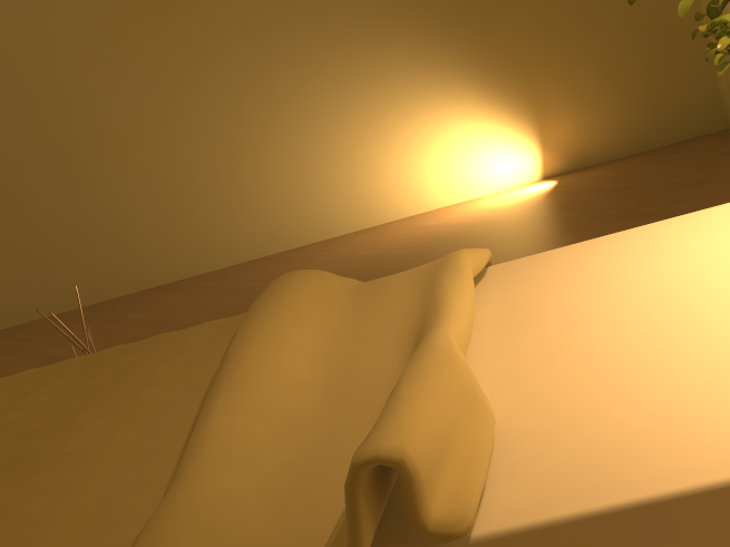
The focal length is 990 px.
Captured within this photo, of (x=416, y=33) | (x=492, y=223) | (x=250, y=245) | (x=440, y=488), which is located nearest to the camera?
(x=440, y=488)

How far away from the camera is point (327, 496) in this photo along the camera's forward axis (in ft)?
3.65

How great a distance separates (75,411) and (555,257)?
93cm

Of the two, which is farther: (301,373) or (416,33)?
(416,33)

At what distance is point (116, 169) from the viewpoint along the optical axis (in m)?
4.92

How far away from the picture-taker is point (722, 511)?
38.5 inches

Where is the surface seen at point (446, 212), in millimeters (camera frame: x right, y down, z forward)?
(386, -291, 4686)

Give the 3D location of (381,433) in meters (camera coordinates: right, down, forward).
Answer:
(0.02, 0.16, 0.98)

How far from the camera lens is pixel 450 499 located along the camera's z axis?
102 centimetres

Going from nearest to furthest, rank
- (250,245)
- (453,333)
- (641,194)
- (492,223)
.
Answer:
(453,333), (641,194), (492,223), (250,245)

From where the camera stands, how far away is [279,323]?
1.66 meters

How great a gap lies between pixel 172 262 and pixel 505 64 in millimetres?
1927

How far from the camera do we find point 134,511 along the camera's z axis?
1.22 metres

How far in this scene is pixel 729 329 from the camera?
4.34 feet

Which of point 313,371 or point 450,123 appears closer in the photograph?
point 313,371

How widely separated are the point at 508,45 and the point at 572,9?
329mm

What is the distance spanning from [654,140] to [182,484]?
3.97m

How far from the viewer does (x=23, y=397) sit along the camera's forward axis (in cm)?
193

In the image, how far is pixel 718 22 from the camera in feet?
7.54

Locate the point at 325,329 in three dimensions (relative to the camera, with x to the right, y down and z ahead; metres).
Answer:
(-0.07, 0.10, 1.72)

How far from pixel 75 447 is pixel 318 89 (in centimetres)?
341

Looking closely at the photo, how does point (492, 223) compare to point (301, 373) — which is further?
point (492, 223)

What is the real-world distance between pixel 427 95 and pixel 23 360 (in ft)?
7.21
